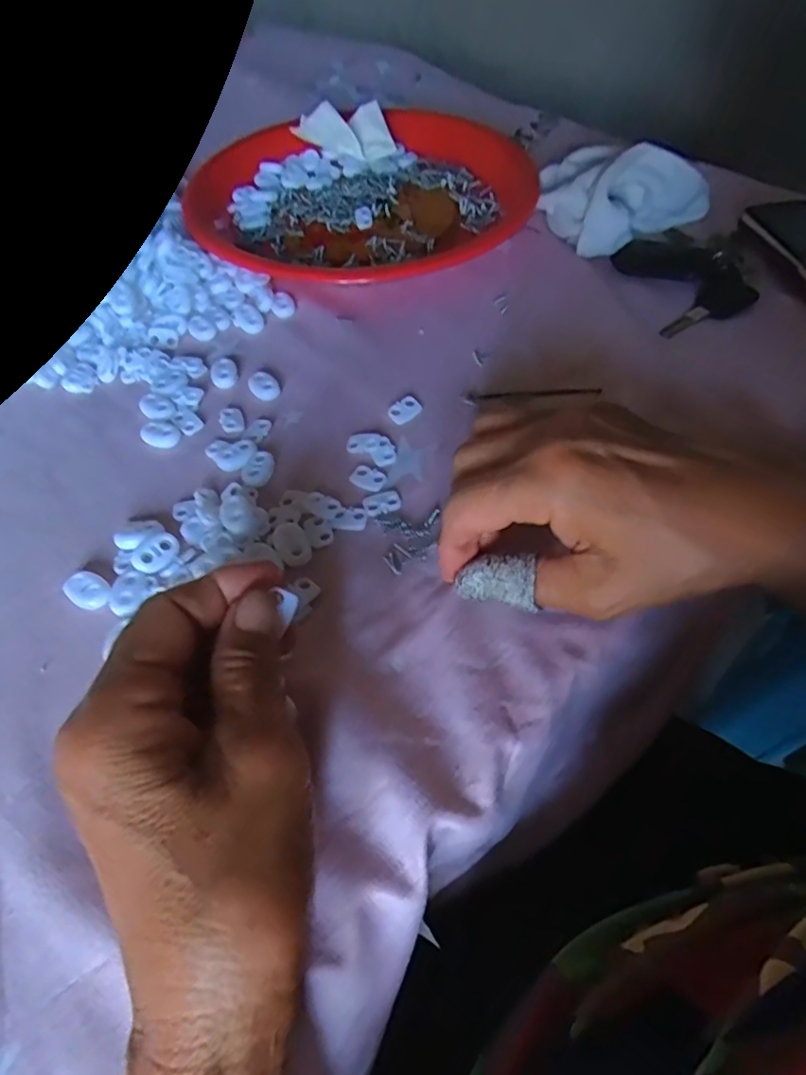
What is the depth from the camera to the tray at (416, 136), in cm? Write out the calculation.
Opposite edges: (184, 223), (539, 177)
Physical span across the line of sight ≈ 27.1 cm
Span in pixels = sqrt((539 - 184)^2 + (223 - 177)^2) = 358 px
Focal length ≈ 610 px
Depth = focal length * physical span / span in pixels = 610 * 27.1 / 358 = 46.2 cm
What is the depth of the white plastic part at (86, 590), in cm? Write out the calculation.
Opposite edges: (62, 589), (110, 589)
Physical span across the line of sight ≈ 2.2 cm
Span in pixels = 110 - 62 = 48 px
Depth = focal length * physical span / span in pixels = 610 * 2.2 / 48 = 28.0 cm
